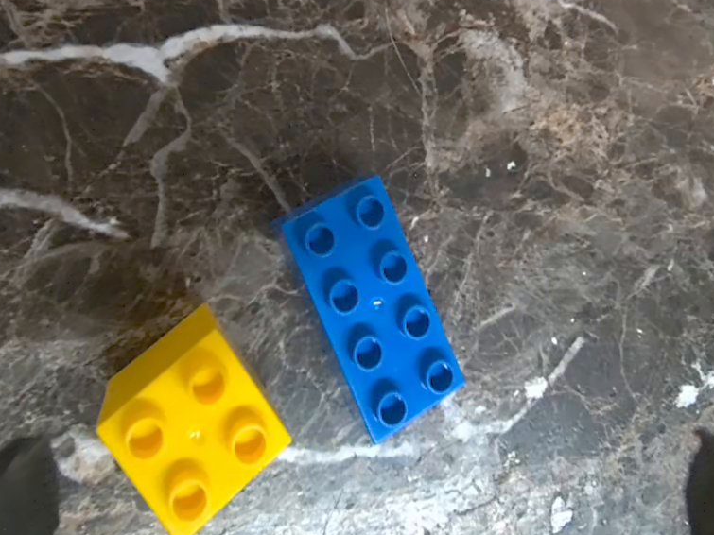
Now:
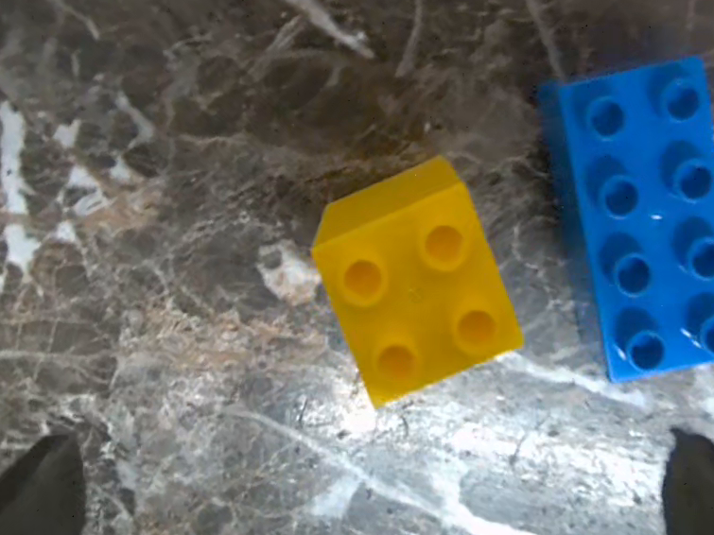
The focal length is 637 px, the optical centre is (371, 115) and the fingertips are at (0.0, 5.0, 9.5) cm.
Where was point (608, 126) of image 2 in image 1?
[323, 246]
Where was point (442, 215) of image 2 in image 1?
[205, 358]
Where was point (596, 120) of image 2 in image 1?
[313, 244]
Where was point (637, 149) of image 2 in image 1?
[349, 256]
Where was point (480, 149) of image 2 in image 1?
[238, 287]
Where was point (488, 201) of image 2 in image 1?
[253, 328]
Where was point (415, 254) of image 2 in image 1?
[188, 400]
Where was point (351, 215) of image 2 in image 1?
[131, 382]
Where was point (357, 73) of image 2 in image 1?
[116, 253]
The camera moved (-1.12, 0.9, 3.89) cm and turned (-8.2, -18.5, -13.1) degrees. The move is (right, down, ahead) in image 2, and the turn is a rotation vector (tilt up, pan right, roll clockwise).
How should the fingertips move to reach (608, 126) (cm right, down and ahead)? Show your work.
Match in image 1: (323, 246)
Lens distortion: small
With the camera's turn undone = (323, 246) rotated by (8.2, 18.5, 13.1) degrees = (511, 164)
Parallax in x = 511 − 608 = -97 px
Pixels from centre = 511 − 371 = 140 px
Depth = (focal length × move right − pixels from centre × move ahead) ÷ parallax = (637 × (-1.12) − 140 × 3.89) ÷ (-97) = (-713.44 − 544.6) ÷ (-97) = -1258.04 ÷ (-97) = 13.0 cm
Right of the camera = (x − centre x) × depth ÷ focal length = (608 − 371) × 13.0 ÷ 637 = 4.8 cm
Down from the camera = (y − centre y) × depth ÷ focal length = (126 − 115) × 13.0 ÷ 637 = 0.2 cm
Offset = (right, down, depth) − fingertips = (4.8, 0.2, 13.0) − (0.0, 5.0, 9.5) = (4.8, -4.8, 3.5) cm
Between the fingers? no
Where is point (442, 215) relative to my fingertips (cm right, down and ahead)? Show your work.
Match in image 1: (205, 358)
Lens distortion: small
With the camera's turn undone = (205, 358) rotated by (8.2, 18.5, 13.1) degrees = (379, 234)
Parallax in x = 379 − 442 = -63 px
Pixels from centre = 379 − 371 = 8 px
Depth = (focal length × move right − pixels from centre × move ahead) ÷ parallax = (637 × (-1.12) − 8 × 3.89) ÷ (-63) = (-713.44 − 31.12) ÷ (-63) = -744.56 ÷ (-63) = 11.8 cm
Right of the camera ≈ 1.3 cm
Down from the camera ≈ 1.7 cm
Offset = (right, down, depth) − fingertips = (1.3, 1.7, 11.8) − (0.0, 5.0, 9.5) = (1.3, -3.3, 2.3) cm
Between the fingers? no
